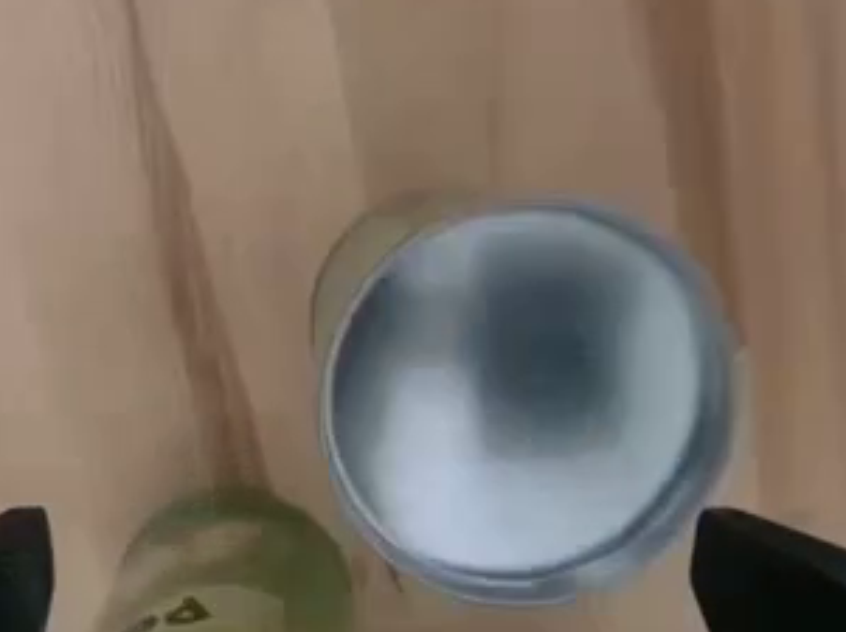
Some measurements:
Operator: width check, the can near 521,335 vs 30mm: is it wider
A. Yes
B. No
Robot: A
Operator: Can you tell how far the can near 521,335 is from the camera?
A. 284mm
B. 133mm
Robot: B
